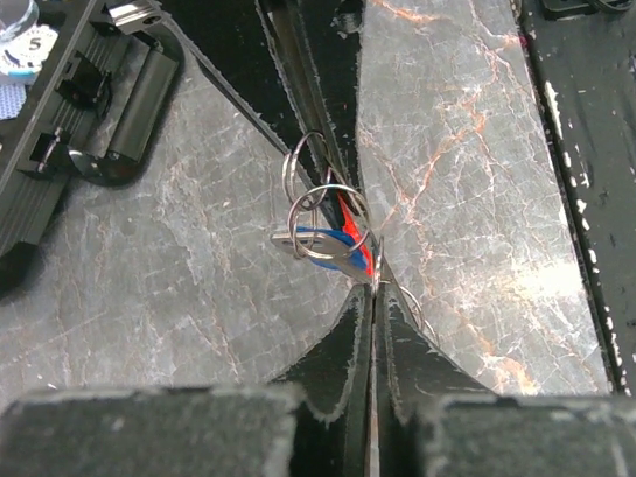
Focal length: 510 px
pixel (254,231) depth estimate	35.4 cm
pixel (453,237) range from camera	31.5 cm
nearer the camera, pixel (563,276) or pixel (545,67)	Pixel (563,276)
depth to pixel (249,141)	38.0 cm
pixel (479,342) depth (from camera)	29.1 cm
pixel (545,67) distance from pixel (563,276)	15.2 cm
viewer distance to pixel (292,335)	32.3 cm
